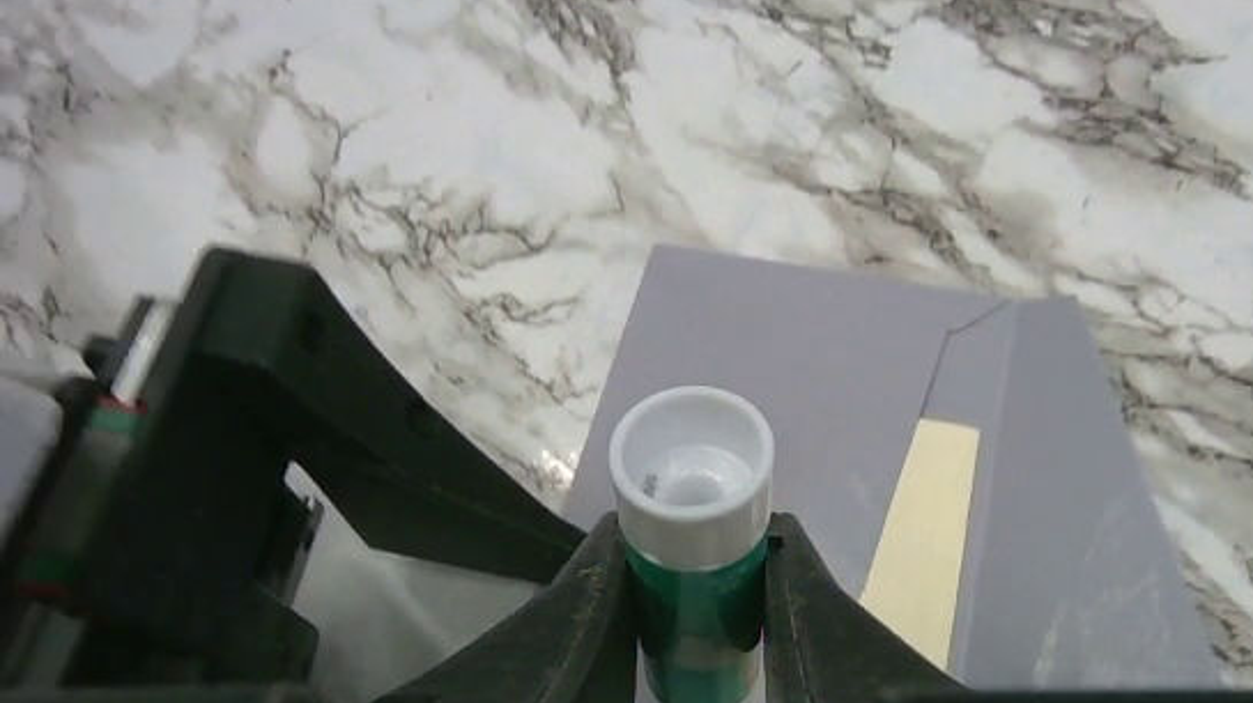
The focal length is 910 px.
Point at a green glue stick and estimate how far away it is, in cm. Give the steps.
Position in the image: (693, 449)
Opposite edges: (628, 551), (764, 551)
Size in pixels = 764 - 628 = 136 px
Real size ≈ 1.7 cm
Depth = focal length × real size / size in pixels = 910 × 1.7 / 136 = 11.4 cm
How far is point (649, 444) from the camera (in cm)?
10.9
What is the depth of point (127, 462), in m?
0.132
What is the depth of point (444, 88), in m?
0.322
